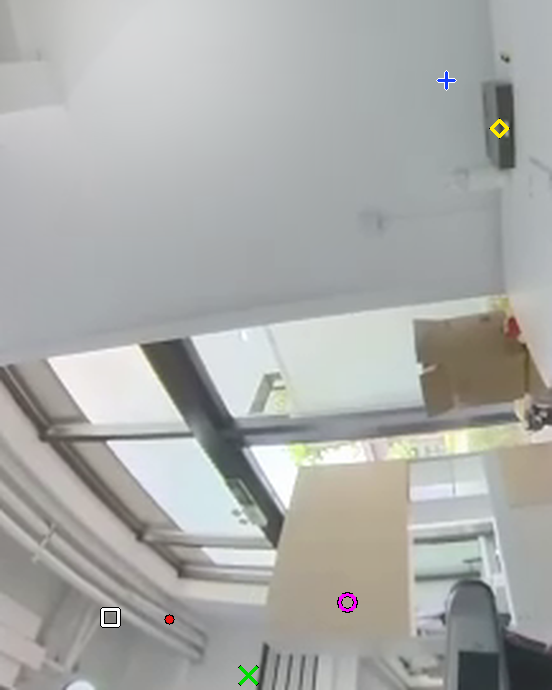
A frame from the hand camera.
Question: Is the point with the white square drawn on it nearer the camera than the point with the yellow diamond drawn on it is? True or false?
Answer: False

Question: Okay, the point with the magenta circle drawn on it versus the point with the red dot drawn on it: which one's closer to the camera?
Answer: The point with the magenta circle drawn on it

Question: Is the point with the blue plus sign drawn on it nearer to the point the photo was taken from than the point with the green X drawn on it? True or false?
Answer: True

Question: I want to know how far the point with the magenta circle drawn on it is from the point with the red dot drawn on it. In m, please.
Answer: 4.34 meters

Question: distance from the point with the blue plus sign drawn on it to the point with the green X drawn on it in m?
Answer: 6.20 meters

